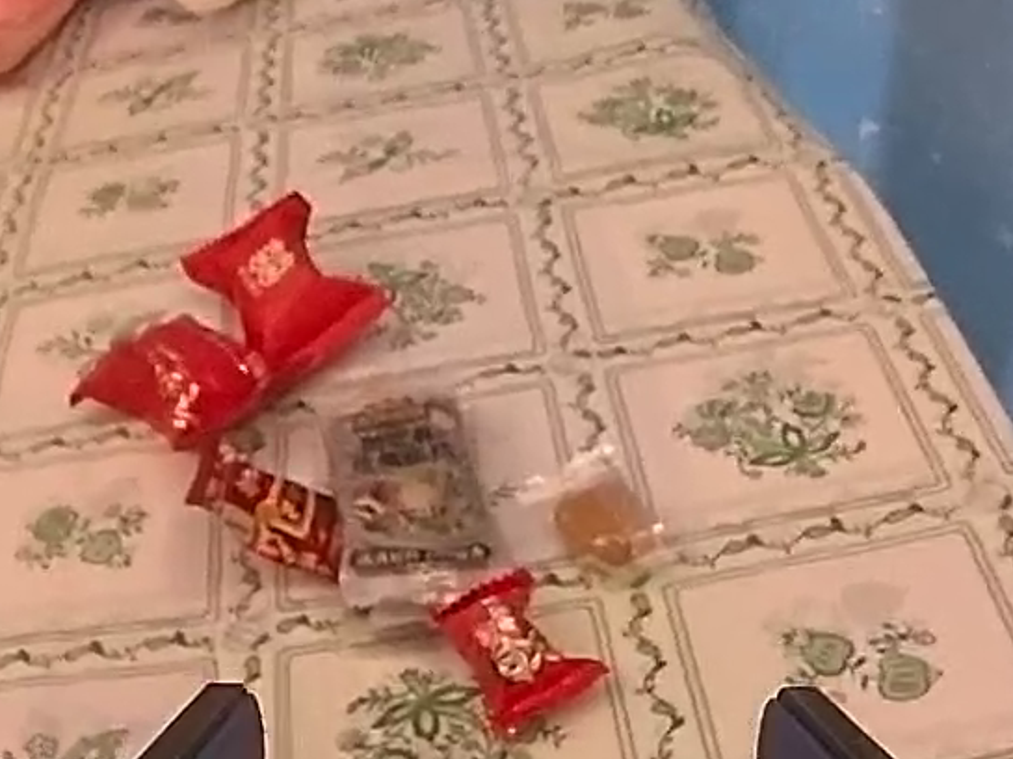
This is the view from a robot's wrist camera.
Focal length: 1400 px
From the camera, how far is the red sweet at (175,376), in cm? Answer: 40.4 cm
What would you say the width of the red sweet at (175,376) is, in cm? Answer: 3.6 cm
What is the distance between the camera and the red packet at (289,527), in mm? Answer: 366 mm
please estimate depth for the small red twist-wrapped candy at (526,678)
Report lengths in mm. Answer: 326 mm
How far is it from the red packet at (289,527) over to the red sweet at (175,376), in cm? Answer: 6.8 cm
